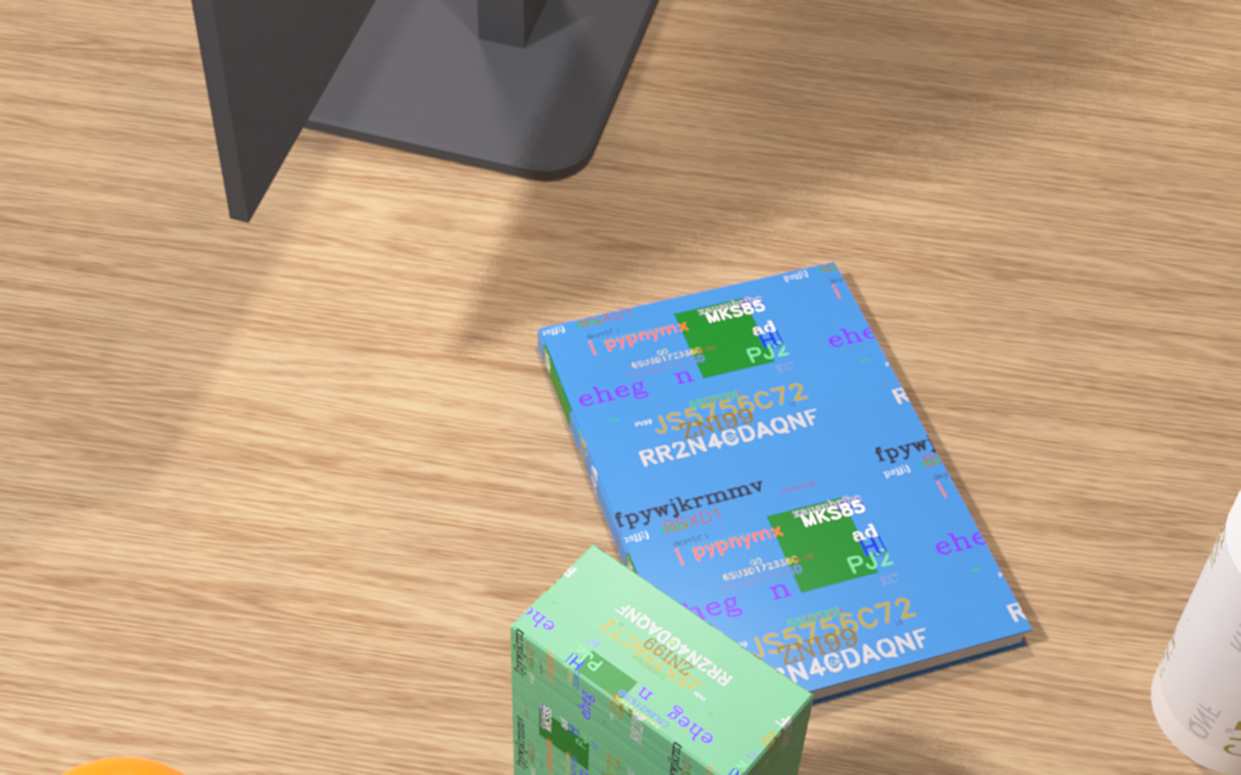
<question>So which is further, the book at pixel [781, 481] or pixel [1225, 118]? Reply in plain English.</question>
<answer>Of the pair the book at pixel [781, 481] and pixel [1225, 118], the one farther out is pixel [1225, 118].</answer>
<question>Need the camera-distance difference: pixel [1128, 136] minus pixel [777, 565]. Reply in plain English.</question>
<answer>Measured from the camera, pixel [1128, 136] sits behind pixel [777, 565] by 19.1cm.</answer>
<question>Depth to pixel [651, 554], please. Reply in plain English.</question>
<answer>The photo places pixel [651, 554] at a depth of 81.3cm.</answer>
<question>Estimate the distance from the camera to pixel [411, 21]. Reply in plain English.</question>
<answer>The depth of pixel [411, 21] is 102.6cm.</answer>
